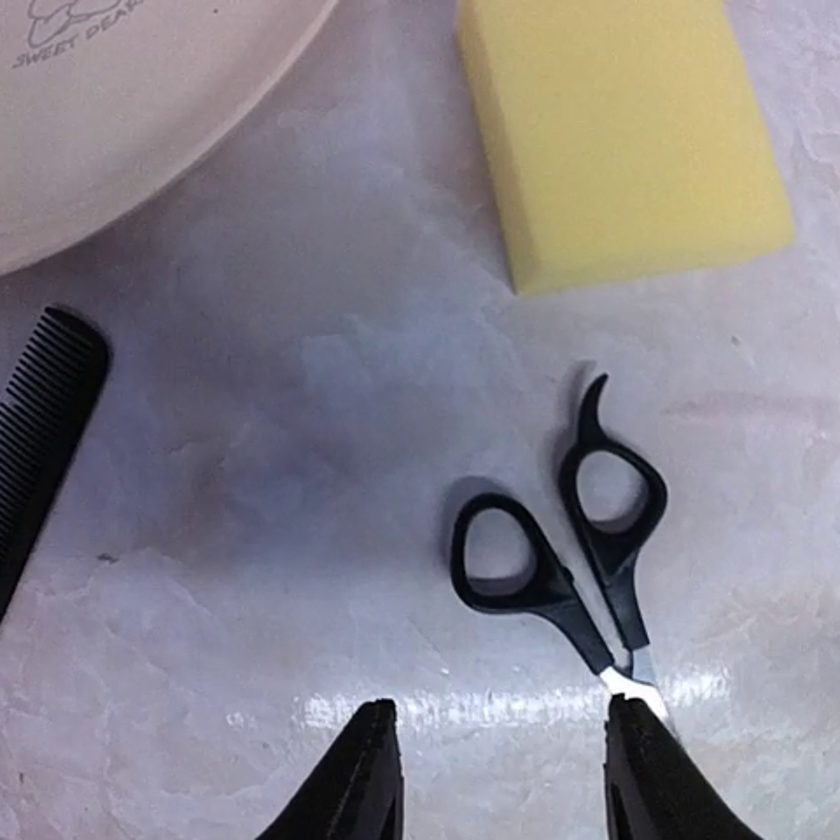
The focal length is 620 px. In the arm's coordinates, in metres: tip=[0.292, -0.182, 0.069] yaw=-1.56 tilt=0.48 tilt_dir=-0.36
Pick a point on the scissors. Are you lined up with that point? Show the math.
Scissors: pixel (546, 594)
Where the gripper would land: (455, 612)
Error right in the image ~ 0.024 m
Error up in the image ~ 0.004 m
Image right, in the arm's axes = (cos(yaw), sin(yaw)) = (cos(-1.56), sin(-1.56)) = (0.011, -1.000)
Image up, in the arm's axes = (-sin(yaw), cos(yaw)) = (1.000, 0.011)
Move = error right * image right + error up * image up = 0.024 * (0.011, -1.000) + 0.004 * (1.000, 0.011) = (0.004, -0.024) m
Goal = tip + move = (0.292, -0.182) + (0.004, -0.024) = (0.296, -0.206) m
Distance to move = sqrt(0.004**2 + (-0.024)**2) = 0.024 m
Lined up (within 0.02 m)? 0.024 >= 0.02, so no
